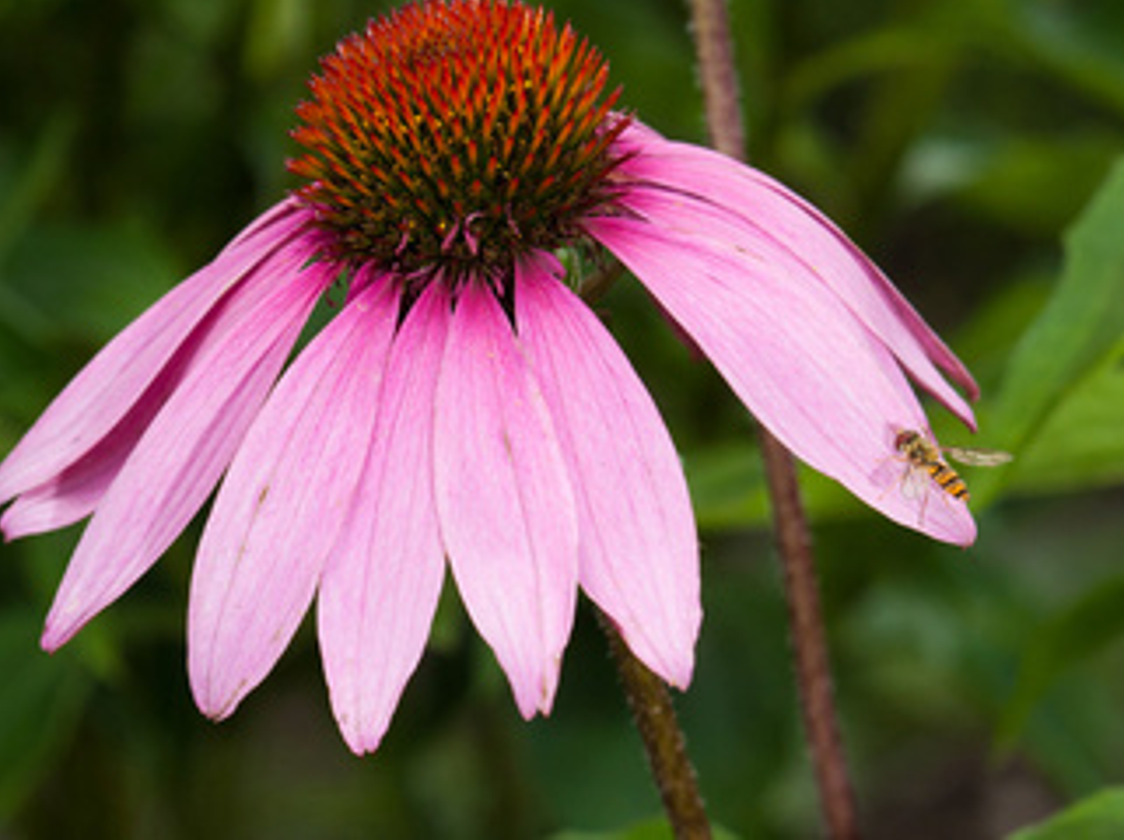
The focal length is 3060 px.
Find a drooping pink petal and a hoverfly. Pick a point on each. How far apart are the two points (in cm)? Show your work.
Drooping pink petal: pixel (386, 544), depth ≈ 28.5 cm
Hoverfly: pixel (936, 463), depth ≈ 28.7 cm
Offset across the image ≈ 5.2 cm
Depth offset = 28.7 − 28.5 = 0.2 cm
Distance = √(offset across the image² + depth offset²) = √(5.2² + 0.2²) = 5.2 cm
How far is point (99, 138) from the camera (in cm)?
53.8
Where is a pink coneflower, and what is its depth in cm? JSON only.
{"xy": [467, 376], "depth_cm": 29.5}
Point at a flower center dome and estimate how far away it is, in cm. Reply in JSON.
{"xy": [456, 138], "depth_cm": 33.0}
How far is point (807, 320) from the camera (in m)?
0.292
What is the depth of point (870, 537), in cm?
50.7
